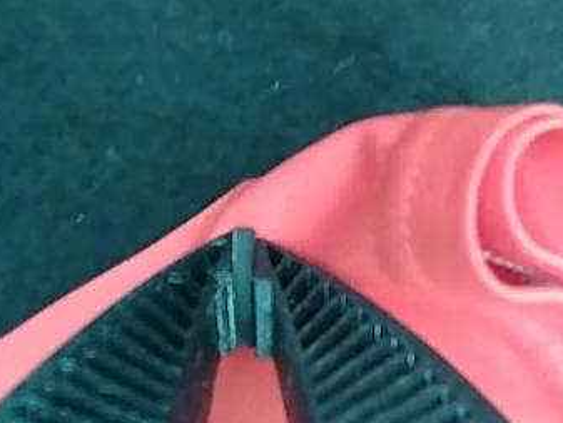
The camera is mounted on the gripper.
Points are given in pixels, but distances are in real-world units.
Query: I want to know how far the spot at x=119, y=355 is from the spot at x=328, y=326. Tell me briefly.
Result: Looks like 2.8 cm.
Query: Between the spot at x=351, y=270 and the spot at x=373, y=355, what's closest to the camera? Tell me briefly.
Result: Should be the spot at x=373, y=355.
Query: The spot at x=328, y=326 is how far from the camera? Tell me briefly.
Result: Estimated at 10.4 cm.
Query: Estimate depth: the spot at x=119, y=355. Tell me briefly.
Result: I'd estimate 9.4 cm.
